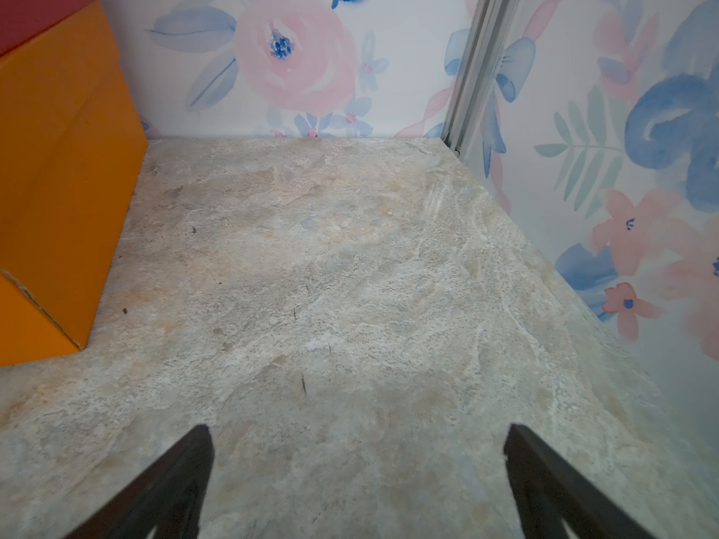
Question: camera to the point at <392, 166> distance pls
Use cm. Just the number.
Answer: 37.1

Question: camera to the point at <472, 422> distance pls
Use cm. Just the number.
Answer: 17.5

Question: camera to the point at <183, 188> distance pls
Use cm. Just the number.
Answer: 29.7

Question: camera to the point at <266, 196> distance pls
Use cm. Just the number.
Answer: 30.4

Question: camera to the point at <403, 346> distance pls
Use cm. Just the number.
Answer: 20.6

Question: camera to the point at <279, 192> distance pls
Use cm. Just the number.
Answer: 31.0

